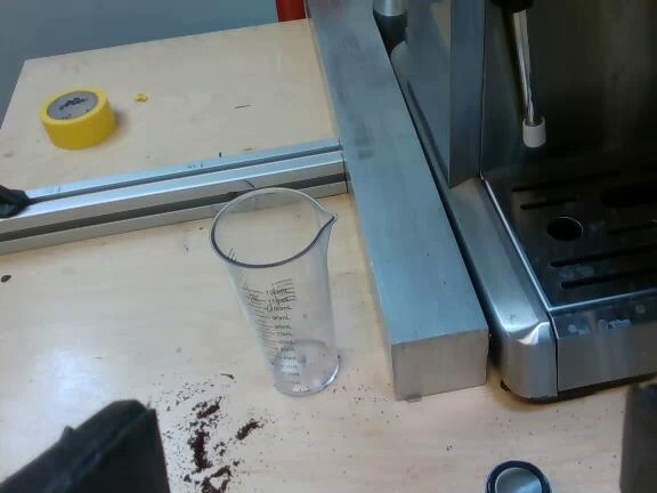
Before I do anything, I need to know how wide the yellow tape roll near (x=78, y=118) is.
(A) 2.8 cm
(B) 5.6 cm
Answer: (B) 5.6 cm
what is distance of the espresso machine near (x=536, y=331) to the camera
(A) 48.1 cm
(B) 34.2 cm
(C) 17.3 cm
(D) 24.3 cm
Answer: (B) 34.2 cm
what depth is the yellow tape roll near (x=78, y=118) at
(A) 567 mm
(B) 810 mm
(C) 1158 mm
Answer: (A) 567 mm
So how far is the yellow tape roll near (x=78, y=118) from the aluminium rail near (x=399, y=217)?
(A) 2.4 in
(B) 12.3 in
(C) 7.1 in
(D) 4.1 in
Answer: (B) 12.3 in
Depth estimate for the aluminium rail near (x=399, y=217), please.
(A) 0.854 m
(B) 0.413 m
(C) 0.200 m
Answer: (B) 0.413 m
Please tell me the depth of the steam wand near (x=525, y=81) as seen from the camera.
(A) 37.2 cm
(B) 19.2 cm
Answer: (A) 37.2 cm
